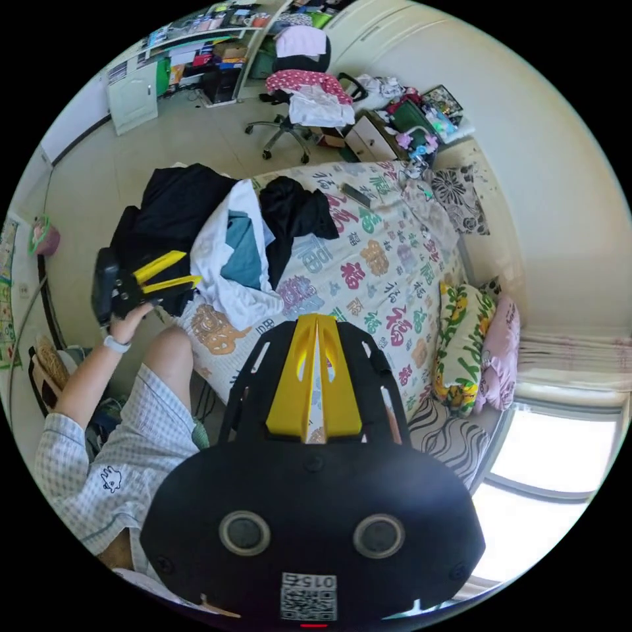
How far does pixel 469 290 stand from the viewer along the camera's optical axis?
1227 millimetres

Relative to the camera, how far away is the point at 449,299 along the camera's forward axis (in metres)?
1.221

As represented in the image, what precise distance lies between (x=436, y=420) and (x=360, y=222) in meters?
1.369

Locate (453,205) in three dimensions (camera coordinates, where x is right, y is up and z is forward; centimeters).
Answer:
(115.9, 100.2, 116.3)

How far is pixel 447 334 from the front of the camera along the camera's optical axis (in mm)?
1199

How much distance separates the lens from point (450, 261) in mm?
1352

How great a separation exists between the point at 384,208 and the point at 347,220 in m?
0.346

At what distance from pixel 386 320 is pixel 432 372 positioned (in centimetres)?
68.1

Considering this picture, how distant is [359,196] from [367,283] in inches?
20.27

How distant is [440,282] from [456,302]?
21.7cm

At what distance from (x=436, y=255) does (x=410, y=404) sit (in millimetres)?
1126

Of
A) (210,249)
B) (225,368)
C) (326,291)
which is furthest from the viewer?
(326,291)

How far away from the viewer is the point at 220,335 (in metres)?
0.604

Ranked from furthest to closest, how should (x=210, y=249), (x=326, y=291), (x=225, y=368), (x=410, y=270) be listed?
1. (x=410, y=270)
2. (x=326, y=291)
3. (x=225, y=368)
4. (x=210, y=249)

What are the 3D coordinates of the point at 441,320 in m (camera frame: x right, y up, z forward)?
(0.925, 0.008, 1.228)

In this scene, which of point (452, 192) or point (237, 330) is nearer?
point (237, 330)

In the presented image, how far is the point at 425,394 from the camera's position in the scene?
1.185 meters

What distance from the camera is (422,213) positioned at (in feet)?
3.788

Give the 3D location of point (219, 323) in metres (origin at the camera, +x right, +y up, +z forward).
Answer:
(-0.353, -0.006, 0.603)

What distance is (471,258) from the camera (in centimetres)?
143.2

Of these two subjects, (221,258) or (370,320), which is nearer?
(221,258)

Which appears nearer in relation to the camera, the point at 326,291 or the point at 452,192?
the point at 326,291

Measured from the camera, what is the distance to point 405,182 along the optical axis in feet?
3.611
